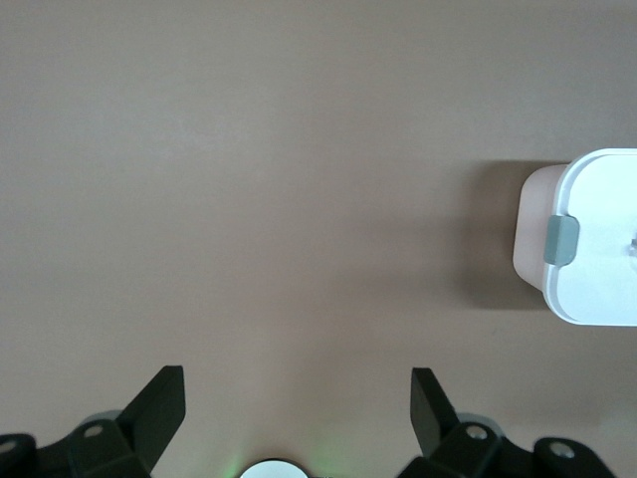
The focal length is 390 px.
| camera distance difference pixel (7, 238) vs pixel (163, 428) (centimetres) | 47.9 |
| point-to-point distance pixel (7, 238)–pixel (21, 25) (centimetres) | 32.0 |
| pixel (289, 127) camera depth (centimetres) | 60.3 |
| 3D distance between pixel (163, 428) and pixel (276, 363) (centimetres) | 56.0 |
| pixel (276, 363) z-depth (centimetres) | 67.3 |
